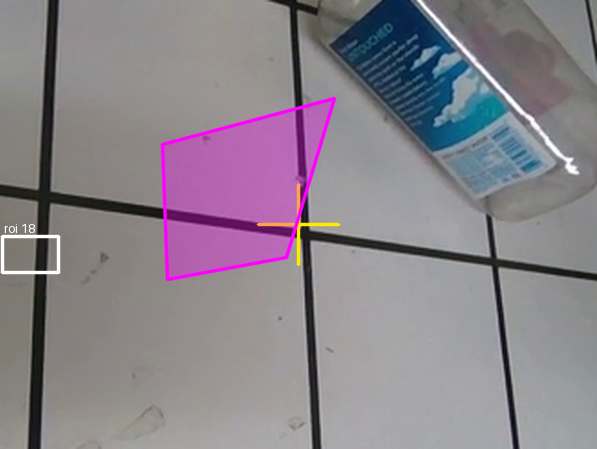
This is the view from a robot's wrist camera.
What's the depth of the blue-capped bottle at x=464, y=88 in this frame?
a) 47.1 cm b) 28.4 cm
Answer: b
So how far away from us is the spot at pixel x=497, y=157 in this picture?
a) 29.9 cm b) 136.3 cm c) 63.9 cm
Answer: a
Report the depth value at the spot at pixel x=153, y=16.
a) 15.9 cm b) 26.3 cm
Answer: b
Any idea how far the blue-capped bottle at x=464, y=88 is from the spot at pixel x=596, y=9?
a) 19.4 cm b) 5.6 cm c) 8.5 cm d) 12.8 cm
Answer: a
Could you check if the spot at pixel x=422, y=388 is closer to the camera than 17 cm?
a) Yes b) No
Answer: b
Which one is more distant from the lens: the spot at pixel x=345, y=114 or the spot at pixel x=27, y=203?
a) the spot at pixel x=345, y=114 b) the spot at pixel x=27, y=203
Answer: a
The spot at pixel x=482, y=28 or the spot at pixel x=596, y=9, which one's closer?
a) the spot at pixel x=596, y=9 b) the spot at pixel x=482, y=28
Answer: b
